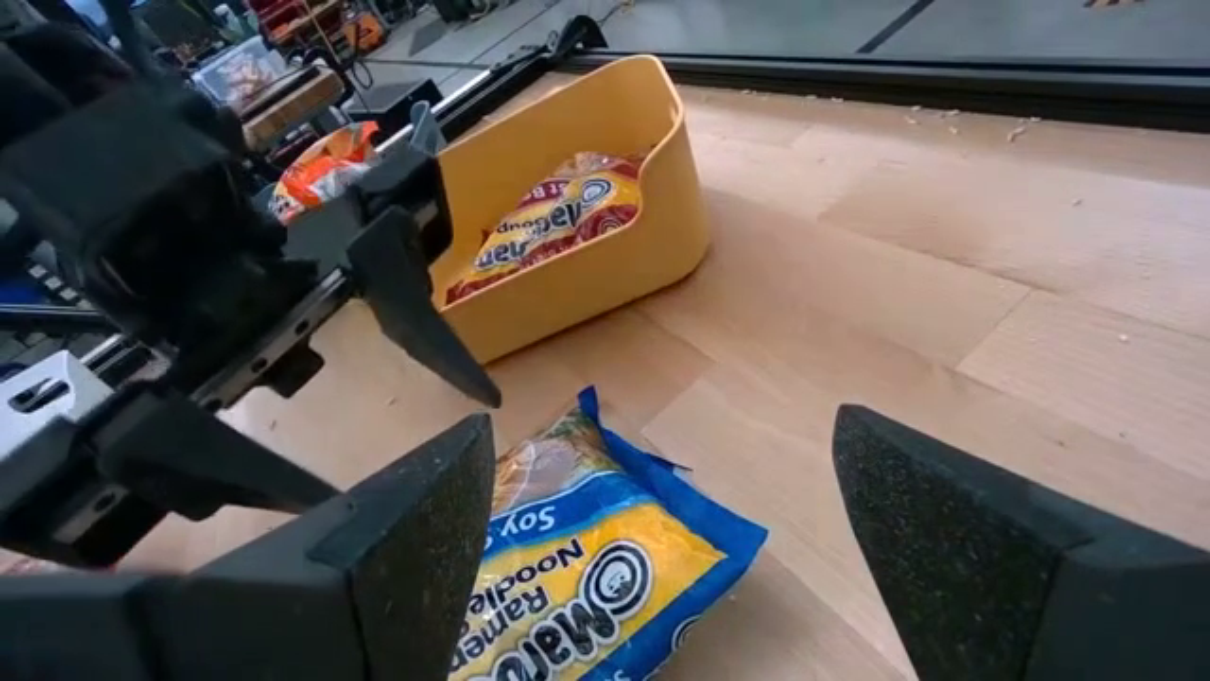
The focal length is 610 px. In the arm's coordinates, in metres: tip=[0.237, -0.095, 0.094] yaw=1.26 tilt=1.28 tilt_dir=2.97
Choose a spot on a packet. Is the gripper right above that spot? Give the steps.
Packet: pixel (615, 555)
Where the gripper would land: below the image
Error right in the image ≈ -0.041 m
Error up in the image ≈ 0.029 m
Image right, in the arm's axes = (cos(yaw), sin(yaw)) = (cos(1.26), sin(1.26)) = (0.306, 0.952)
Image up, in the arm's axes = (-sin(yaw), cos(yaw)) = (-0.952, 0.306)
Move = error right × image right + error up × image up = -0.041 × (0.306, 0.952) + 0.029 × (-0.952, 0.306) = (-0.040, -0.030) m
Target = tip + move = (0.237, -0.095) + (-0.040, -0.030) = (0.197, -0.125) m
Distance to move = √((-0.040)² + (-0.030)²) = 0.050 m
Lined up (within 0.02 m)? 0.050 ≥ 0.02, so no
